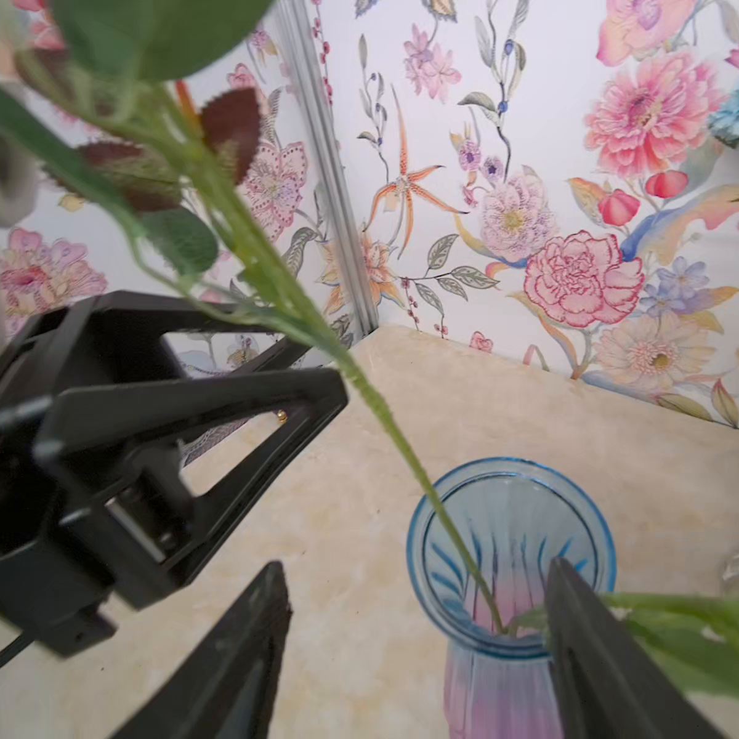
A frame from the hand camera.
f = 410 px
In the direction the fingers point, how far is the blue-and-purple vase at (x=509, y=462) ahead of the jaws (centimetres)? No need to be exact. 12 centimeters
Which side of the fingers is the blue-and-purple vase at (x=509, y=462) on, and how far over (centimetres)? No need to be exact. 5 centimeters to the right
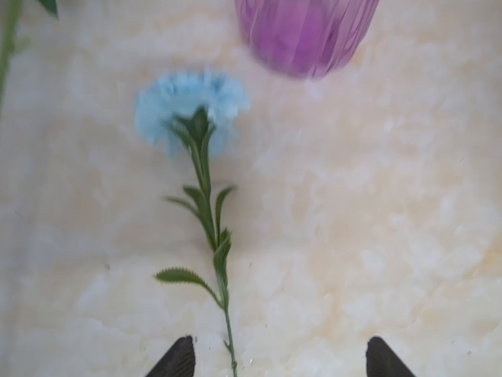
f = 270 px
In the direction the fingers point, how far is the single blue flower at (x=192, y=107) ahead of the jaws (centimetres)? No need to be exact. 10 centimeters
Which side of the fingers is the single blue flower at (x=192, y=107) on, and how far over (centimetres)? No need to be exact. 5 centimeters to the left
